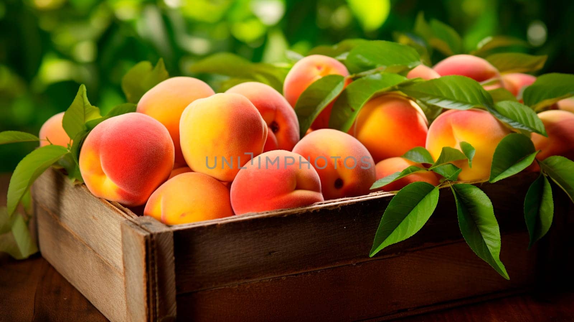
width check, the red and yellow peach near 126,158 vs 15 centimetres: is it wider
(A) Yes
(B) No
(B) No
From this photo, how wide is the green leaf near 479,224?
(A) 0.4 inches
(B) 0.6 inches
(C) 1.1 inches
(C) 1.1 inches
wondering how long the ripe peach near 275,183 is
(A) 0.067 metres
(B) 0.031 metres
(A) 0.067 metres
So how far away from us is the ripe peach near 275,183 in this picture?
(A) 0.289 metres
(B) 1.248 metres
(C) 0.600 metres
(C) 0.600 metres
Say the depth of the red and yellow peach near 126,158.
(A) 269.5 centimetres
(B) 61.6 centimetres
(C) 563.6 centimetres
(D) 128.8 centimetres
(B) 61.6 centimetres
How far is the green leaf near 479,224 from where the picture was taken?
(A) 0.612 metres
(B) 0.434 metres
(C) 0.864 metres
(A) 0.612 metres
